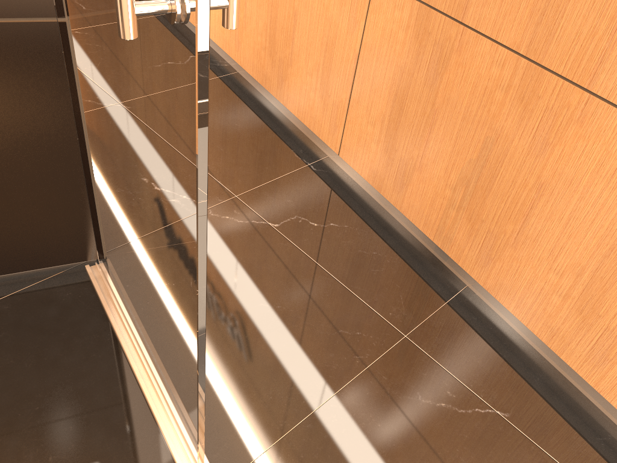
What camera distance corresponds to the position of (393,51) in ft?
6.92

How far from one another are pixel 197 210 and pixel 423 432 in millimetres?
1175

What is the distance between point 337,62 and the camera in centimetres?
243

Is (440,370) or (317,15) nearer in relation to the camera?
(440,370)

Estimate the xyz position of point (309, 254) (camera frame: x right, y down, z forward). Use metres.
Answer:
(0.00, 0.09, 2.22)

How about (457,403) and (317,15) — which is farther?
(317,15)

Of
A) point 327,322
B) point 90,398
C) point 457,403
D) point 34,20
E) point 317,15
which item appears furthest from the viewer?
point 317,15

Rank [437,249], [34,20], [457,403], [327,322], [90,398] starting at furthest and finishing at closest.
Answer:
1. [437,249]
2. [327,322]
3. [457,403]
4. [90,398]
5. [34,20]

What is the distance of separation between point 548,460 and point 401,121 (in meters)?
1.32

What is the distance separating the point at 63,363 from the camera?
169 centimetres

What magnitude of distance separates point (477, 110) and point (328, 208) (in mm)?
851

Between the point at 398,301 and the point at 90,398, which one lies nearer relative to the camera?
the point at 90,398

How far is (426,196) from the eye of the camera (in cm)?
218

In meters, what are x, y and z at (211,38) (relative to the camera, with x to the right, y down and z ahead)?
(-0.62, -1.24, 3.44)

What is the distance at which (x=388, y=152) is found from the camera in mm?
2302

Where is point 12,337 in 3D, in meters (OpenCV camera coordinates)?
(-0.96, 0.35, 1.73)

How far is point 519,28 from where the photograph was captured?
1630 mm

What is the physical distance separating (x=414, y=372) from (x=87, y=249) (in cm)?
124

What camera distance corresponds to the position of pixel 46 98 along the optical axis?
4.97ft

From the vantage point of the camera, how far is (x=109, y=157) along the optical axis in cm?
131

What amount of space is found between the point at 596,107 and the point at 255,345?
1284 mm

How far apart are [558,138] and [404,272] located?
32.5 inches

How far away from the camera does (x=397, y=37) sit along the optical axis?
207 cm
